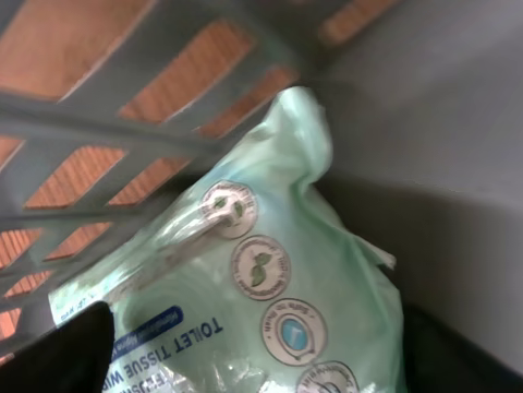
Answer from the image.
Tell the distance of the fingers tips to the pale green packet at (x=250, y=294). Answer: 0.7 inches
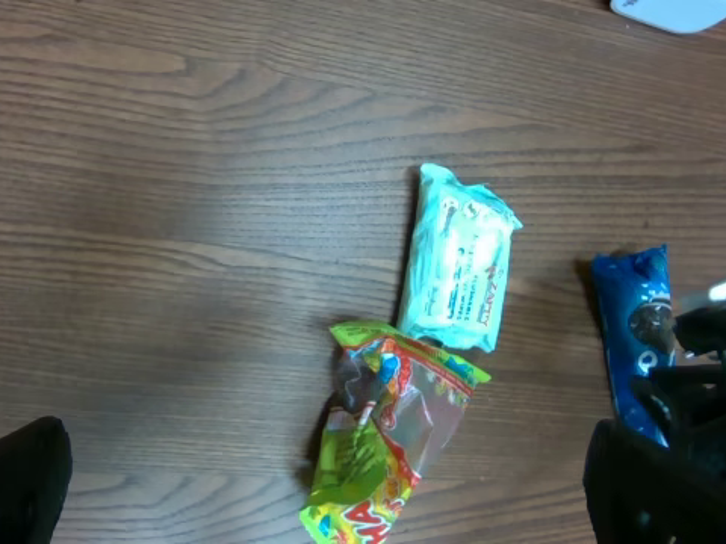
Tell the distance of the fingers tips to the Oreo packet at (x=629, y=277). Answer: 14.1 inches
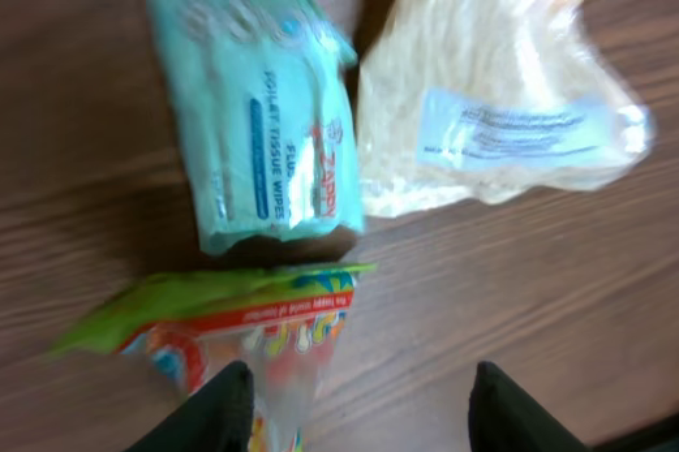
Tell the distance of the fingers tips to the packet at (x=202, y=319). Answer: 3.8 inches
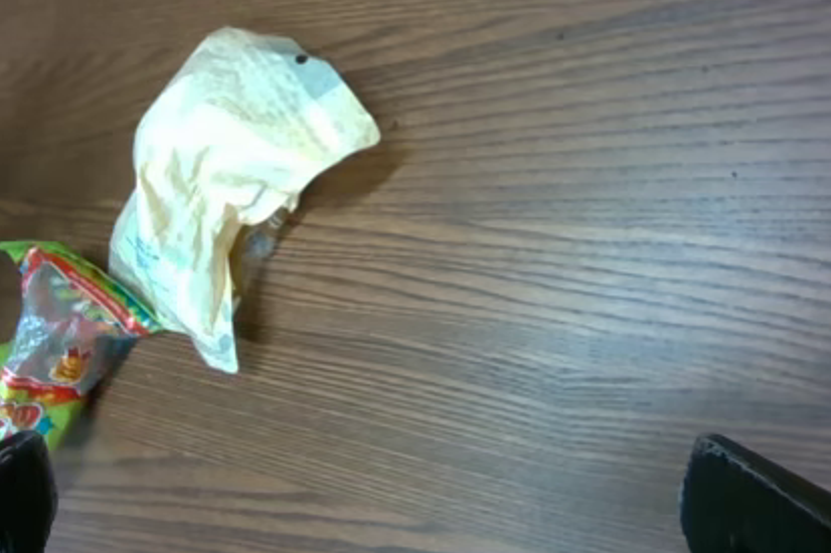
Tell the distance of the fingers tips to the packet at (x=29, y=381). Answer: 15.1 inches
